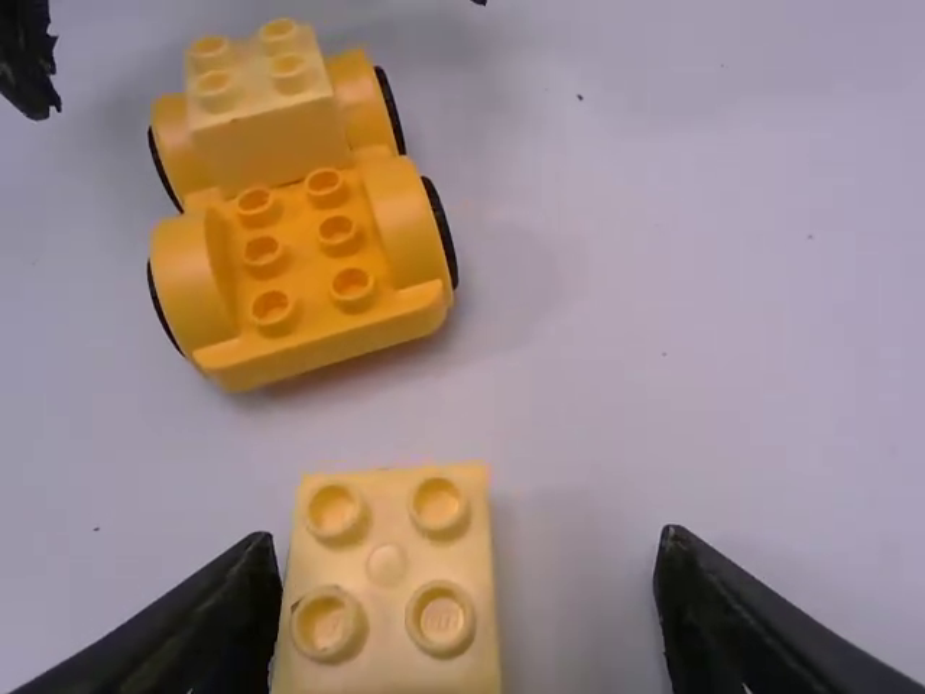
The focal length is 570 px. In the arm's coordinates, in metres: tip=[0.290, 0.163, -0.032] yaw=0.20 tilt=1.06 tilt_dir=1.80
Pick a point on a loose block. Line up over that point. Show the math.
Loose block: pixel (386, 564)
Where the gripper would land: (468, 561)
Error right in the image ≈ -0.011 m
Error up in the image ≈ -0.004 m
Image right, in the arm's axes = (cos(yaw), sin(yaw)) = (cos(0.20), sin(0.20)) = (0.980, 0.199)
Image up, in the arm's axes = (-sin(yaw), cos(yaw)) = (-0.199, 0.980)
Move = error right × image right + error up × image up = -0.011 × (0.980, 0.199) + (-0.004) × (-0.199, 0.980) = (-0.010, -0.006) m
New position = tip + move = (0.290, 0.163) + (-0.010, -0.006) = (0.280, 0.157) m
Length of the move = √((-0.010)² + (-0.006)²) = 0.012 m
Lined up to begin with (within 0.02 m)? 0.012 < 0.02, so yes
